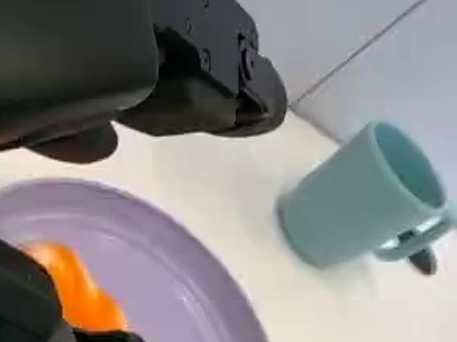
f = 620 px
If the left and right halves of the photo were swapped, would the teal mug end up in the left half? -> yes
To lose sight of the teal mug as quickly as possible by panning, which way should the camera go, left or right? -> left
